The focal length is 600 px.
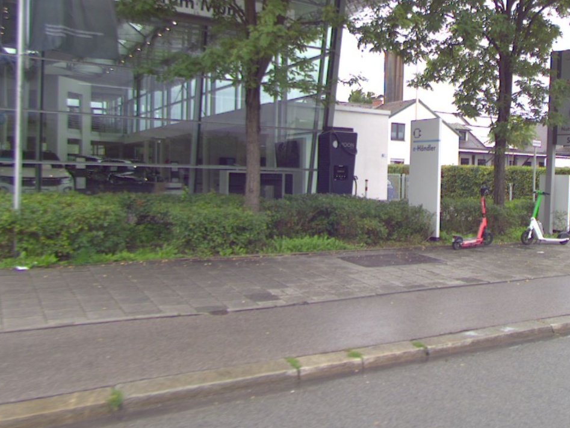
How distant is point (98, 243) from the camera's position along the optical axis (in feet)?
30.7

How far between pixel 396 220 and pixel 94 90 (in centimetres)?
3276

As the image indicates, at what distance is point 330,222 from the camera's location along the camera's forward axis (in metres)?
12.3

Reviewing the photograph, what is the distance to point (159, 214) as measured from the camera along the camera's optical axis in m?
10.7

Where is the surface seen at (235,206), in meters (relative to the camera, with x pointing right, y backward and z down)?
(-0.88, -11.23, -0.14)

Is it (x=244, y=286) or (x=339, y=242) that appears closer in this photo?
(x=244, y=286)

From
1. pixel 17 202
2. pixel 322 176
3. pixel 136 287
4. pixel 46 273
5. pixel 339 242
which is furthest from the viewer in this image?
pixel 322 176

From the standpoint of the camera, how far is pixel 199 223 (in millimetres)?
9747

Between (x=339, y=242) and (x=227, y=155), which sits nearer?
(x=339, y=242)

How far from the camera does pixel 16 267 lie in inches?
334

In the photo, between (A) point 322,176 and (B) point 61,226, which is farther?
(A) point 322,176

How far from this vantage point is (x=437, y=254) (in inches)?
416

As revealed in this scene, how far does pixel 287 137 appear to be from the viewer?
1992 cm

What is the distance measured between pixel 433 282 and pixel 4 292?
5271 mm

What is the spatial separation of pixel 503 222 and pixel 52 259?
378 inches

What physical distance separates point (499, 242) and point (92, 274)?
8.02m

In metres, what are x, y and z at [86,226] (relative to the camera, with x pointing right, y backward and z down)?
(-2.80, -9.13, 0.17)

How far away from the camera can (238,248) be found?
10033mm

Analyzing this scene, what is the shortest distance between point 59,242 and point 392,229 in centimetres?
626

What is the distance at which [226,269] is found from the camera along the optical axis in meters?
8.78

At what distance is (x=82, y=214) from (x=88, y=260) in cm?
65

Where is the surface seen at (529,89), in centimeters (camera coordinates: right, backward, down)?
(528, -1226, -258)

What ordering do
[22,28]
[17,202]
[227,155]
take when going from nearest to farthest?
[22,28] < [17,202] < [227,155]
